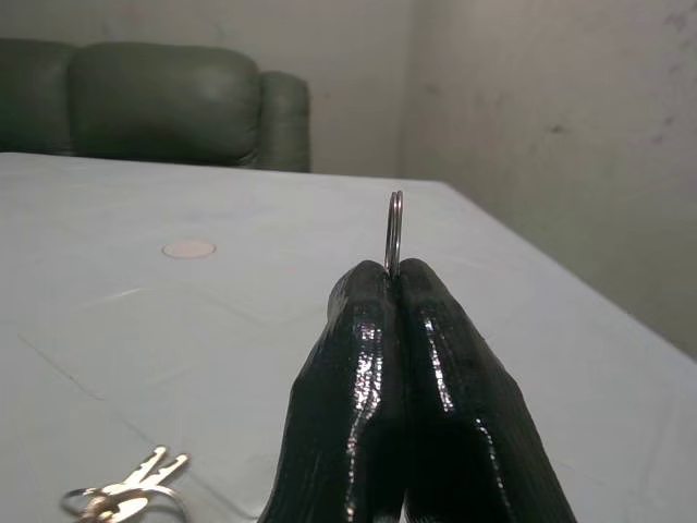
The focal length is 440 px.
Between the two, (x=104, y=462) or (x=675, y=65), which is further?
(x=675, y=65)

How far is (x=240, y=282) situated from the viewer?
377 mm

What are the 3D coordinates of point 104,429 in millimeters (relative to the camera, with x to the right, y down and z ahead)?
(-117, 87, 214)

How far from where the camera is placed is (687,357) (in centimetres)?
31.4

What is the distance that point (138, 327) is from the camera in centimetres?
30.2

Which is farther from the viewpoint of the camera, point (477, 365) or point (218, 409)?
point (218, 409)

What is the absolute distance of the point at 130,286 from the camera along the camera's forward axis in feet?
1.172

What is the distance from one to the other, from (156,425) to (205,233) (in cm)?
28.5

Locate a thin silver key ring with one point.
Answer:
(394, 232)

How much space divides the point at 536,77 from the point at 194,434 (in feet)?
2.866

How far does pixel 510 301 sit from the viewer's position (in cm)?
38.1

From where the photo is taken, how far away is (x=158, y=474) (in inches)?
7.56

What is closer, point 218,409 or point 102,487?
point 102,487

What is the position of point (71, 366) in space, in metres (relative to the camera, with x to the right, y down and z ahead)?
(-0.160, 0.068, 0.259)

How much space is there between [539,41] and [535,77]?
65 millimetres

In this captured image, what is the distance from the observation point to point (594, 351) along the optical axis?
31.6cm

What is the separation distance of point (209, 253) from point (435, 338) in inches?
15.46

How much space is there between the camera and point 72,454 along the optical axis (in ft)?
0.651
